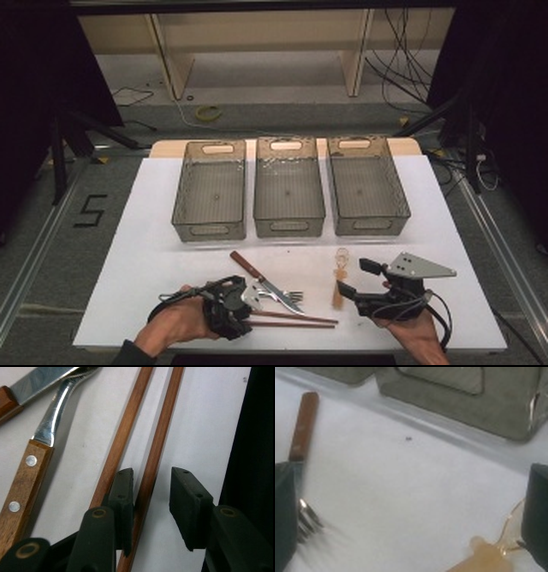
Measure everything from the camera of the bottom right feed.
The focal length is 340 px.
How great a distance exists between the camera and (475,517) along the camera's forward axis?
0.706 feet

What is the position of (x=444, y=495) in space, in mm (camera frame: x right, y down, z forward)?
(21, 17, 230)

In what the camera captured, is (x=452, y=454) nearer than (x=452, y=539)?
No

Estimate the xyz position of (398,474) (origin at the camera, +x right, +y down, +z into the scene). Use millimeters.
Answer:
(-10, 4, 248)

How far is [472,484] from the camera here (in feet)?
0.767

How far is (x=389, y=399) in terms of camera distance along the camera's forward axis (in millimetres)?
318

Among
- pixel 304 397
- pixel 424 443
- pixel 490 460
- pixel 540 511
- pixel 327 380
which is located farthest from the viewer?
pixel 327 380

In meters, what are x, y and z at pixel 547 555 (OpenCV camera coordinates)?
(0.035, 0.023, 0.095)

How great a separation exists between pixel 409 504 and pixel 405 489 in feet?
0.047

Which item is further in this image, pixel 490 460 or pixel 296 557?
pixel 490 460

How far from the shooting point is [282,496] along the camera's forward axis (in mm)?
84

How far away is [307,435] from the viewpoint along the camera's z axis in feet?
0.919

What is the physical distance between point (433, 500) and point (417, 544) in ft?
0.114

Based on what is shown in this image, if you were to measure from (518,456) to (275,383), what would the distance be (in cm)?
27.2

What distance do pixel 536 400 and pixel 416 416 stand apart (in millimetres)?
100

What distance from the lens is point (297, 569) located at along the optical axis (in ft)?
0.661

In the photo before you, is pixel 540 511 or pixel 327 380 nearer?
pixel 540 511

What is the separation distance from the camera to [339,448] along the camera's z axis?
0.277 metres

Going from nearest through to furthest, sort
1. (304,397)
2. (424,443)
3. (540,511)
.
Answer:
(540,511), (424,443), (304,397)

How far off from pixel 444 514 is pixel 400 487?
0.038 meters

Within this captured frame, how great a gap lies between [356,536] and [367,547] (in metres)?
0.011

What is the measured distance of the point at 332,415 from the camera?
31.3 cm

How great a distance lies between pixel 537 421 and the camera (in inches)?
9.86
